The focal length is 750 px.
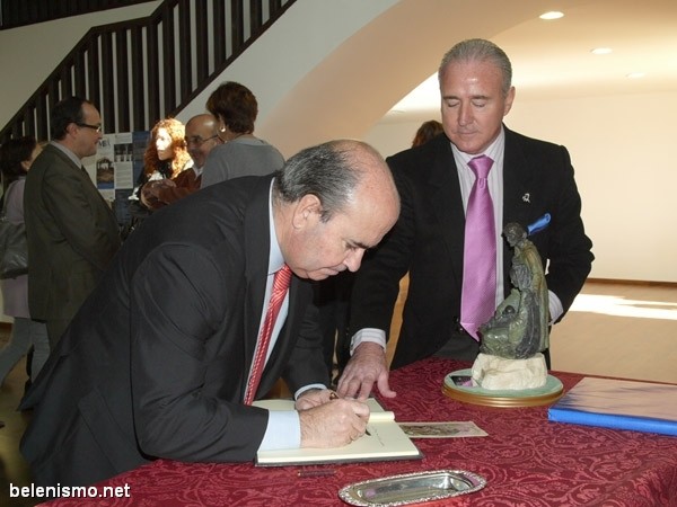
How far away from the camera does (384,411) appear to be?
1.52 m

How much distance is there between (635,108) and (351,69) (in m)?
8.90

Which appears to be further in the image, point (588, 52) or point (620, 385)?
point (588, 52)

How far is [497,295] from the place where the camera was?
2131 mm

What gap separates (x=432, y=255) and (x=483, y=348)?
1.65ft

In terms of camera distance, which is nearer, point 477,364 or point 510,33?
point 477,364

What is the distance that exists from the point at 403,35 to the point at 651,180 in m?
8.92

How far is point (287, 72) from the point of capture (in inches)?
190

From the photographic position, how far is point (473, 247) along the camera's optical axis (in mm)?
2137

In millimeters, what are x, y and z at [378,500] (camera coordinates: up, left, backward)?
(-366, -59, -1114)

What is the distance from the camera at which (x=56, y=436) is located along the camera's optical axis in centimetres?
153

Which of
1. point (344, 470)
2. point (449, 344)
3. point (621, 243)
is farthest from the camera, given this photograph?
point (621, 243)

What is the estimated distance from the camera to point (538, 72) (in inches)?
404

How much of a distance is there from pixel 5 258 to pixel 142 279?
3.46 metres

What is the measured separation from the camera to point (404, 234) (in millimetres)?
2236

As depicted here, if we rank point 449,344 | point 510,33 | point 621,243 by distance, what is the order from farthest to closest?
point 621,243 > point 510,33 > point 449,344

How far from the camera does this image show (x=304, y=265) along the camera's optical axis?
4.75 ft

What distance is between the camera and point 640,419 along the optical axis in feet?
4.81

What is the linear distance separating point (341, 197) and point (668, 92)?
40.2ft

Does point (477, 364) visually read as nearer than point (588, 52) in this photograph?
Yes

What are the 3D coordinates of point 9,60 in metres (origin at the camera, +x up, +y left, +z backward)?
(1.99, 3.38, -7.73)

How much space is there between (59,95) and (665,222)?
9.71 meters

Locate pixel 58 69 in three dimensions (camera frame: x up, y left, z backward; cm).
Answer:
(156, 237, -638)
